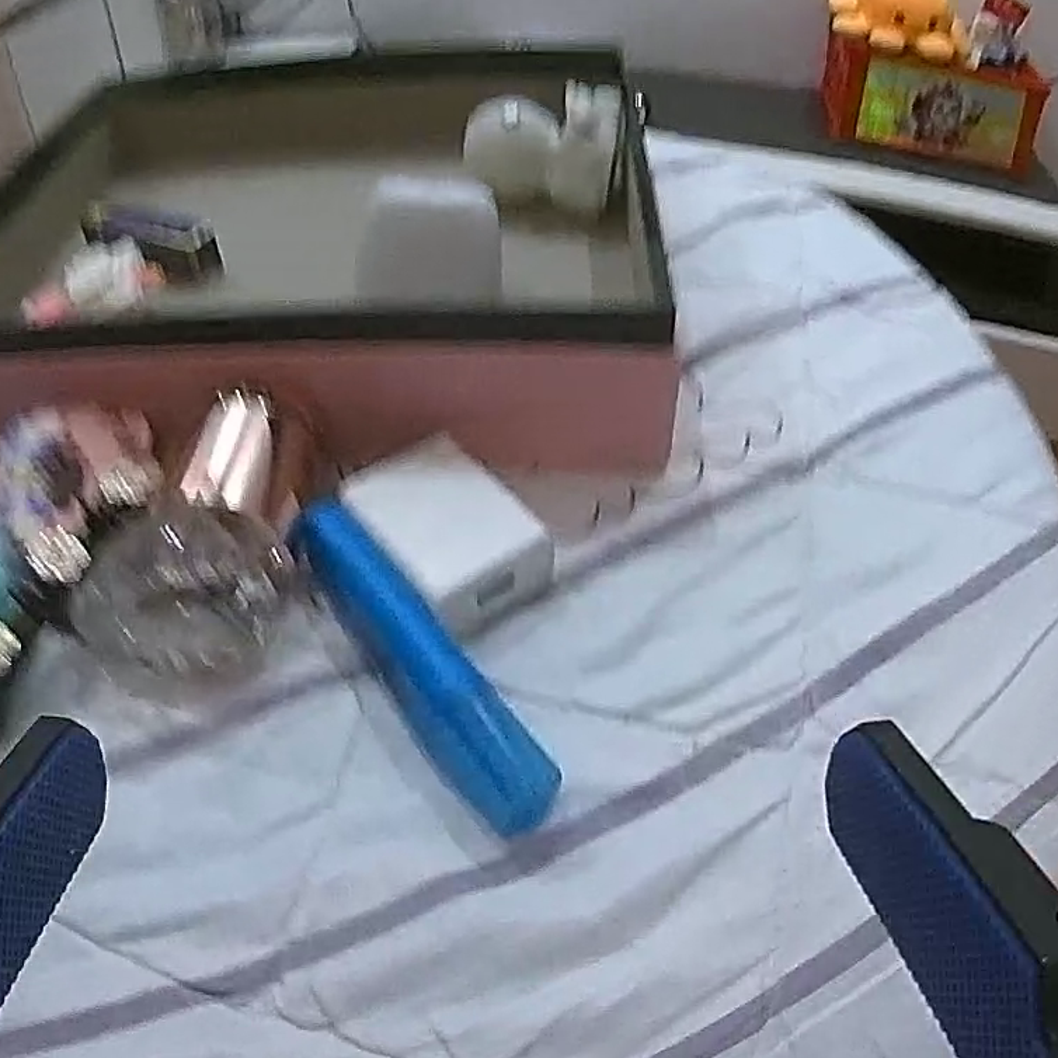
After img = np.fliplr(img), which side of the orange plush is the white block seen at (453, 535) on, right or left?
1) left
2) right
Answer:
2)
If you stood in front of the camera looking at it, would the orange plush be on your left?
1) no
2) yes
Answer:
2)
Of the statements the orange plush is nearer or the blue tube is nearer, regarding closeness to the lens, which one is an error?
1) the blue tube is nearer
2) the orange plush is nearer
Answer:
2)
